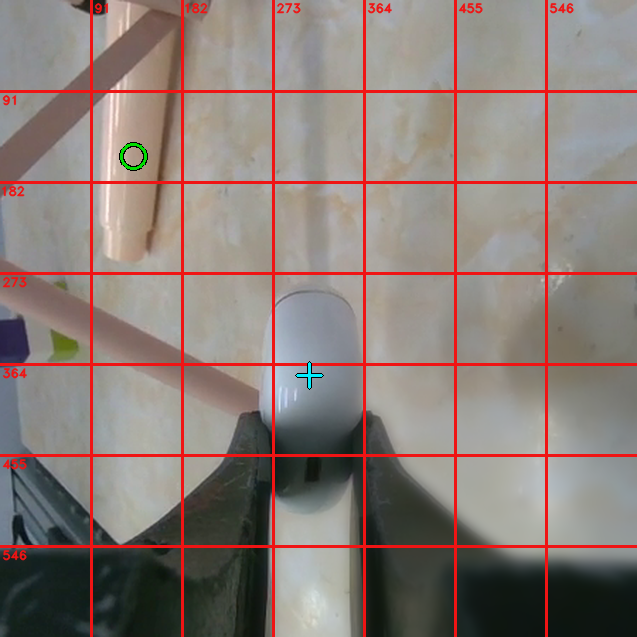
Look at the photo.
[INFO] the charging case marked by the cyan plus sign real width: 0.021 m.
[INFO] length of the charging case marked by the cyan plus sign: 0.049 m.
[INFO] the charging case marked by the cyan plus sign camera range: 0.128 m.
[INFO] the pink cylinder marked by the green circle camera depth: 0.340 m.
